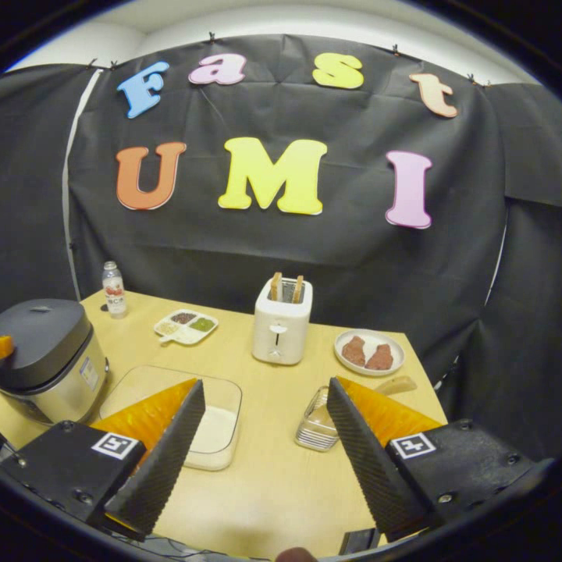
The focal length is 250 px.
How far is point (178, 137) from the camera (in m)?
0.743
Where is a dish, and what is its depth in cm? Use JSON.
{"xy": [373, 340], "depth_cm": 68.3}
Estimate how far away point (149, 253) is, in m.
0.916
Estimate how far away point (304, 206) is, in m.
0.808
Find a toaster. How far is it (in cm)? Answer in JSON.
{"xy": [279, 314], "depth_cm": 53.7}
